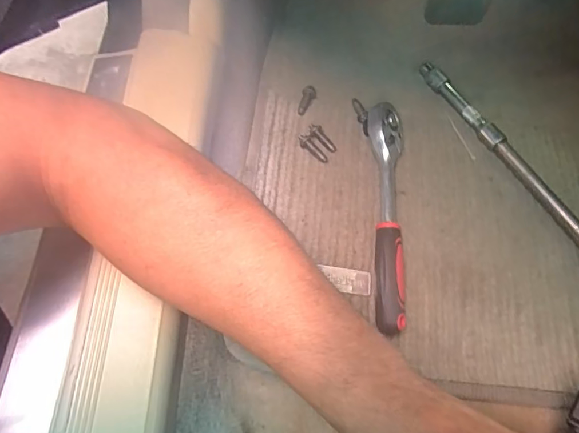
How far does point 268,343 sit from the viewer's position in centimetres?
24.0

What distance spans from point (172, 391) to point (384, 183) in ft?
0.870

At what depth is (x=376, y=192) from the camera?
1.491 ft

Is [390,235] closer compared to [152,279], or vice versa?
[152,279]

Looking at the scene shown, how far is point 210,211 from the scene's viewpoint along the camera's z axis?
0.803 feet

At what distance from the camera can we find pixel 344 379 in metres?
0.230

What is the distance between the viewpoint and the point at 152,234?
0.799 feet

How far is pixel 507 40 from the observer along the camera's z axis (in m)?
0.562

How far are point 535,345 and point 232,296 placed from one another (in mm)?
299

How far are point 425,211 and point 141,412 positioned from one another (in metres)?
0.310

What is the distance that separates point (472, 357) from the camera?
1.265 feet

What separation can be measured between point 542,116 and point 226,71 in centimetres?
37.7

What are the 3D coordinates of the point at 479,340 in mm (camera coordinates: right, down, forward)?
(171, 111, 391)

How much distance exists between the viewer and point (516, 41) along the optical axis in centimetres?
55.8

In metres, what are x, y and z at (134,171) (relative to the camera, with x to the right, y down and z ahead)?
(-0.082, -0.025, 0.240)

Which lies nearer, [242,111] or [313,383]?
[313,383]

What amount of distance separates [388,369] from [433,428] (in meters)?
0.035

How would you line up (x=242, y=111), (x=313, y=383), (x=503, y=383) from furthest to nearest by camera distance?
(x=242, y=111)
(x=503, y=383)
(x=313, y=383)

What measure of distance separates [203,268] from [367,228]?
23.0 centimetres

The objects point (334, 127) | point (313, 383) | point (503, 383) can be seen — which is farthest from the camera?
point (334, 127)

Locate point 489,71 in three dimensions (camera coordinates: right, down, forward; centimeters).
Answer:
(26.2, -19.0, 55.8)

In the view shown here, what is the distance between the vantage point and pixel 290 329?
0.236m

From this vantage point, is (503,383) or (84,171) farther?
(503,383)
